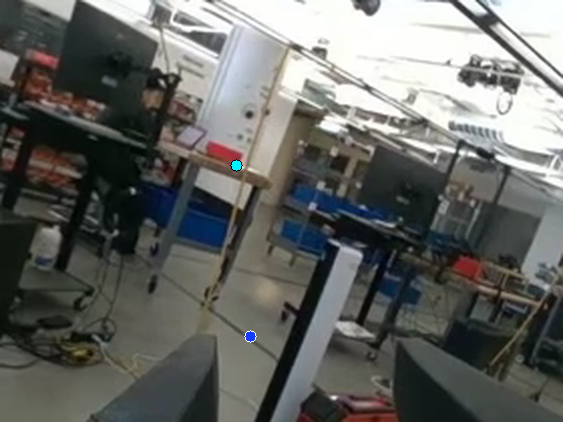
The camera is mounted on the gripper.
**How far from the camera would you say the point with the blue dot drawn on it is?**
3.42 m

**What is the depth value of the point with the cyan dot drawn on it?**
3.54 m

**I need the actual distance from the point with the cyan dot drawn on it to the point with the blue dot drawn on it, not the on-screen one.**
0.92 m

